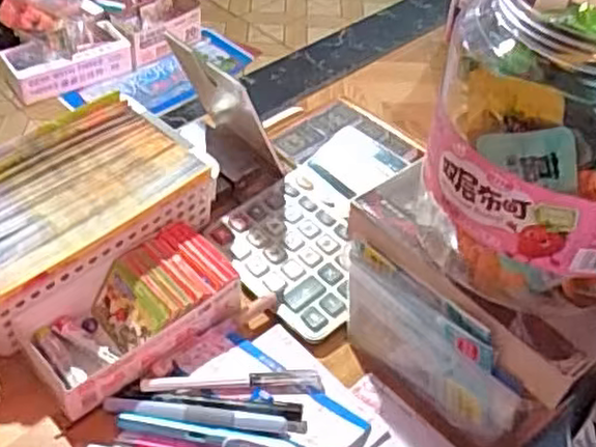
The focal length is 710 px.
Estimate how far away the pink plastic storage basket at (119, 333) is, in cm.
58.9
